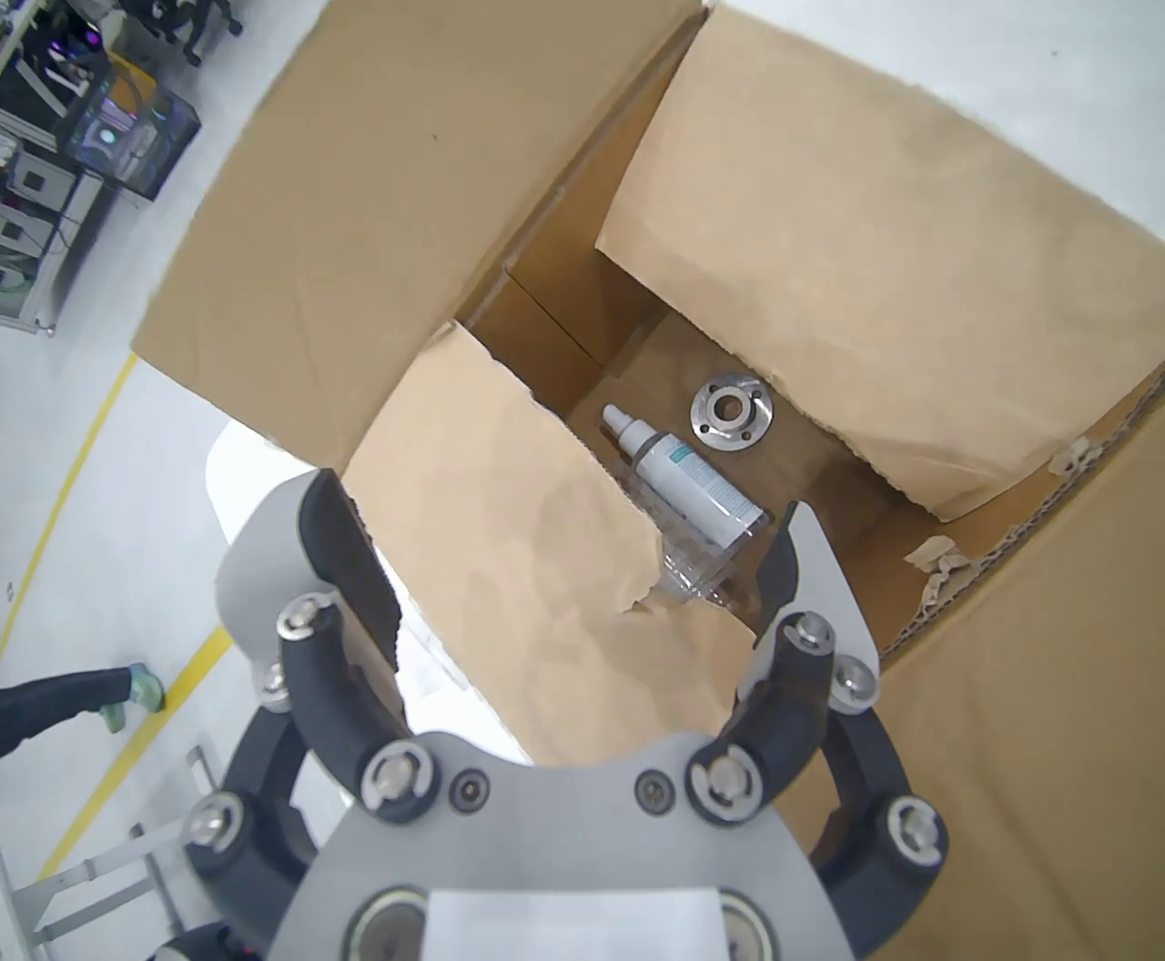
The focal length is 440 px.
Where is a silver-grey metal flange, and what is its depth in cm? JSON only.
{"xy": [729, 410], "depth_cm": 32.1}
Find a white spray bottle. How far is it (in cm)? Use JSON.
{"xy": [676, 468], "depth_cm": 29.9}
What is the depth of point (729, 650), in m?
0.163
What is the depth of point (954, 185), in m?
0.149
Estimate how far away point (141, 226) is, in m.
2.011
